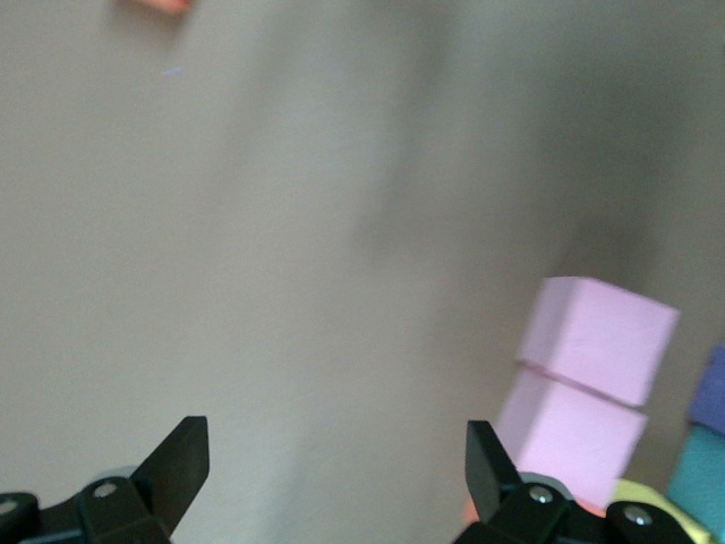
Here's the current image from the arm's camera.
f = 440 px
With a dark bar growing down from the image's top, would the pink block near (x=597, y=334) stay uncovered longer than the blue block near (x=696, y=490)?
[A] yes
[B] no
[B] no
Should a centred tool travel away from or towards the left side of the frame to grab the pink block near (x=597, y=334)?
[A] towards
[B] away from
[B] away from
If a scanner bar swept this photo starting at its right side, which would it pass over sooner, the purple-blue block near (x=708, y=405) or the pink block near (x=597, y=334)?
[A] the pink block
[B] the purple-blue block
[B] the purple-blue block
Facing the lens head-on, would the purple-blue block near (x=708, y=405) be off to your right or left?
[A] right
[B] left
[B] left
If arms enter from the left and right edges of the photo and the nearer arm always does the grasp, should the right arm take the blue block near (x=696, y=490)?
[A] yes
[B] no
[A] yes
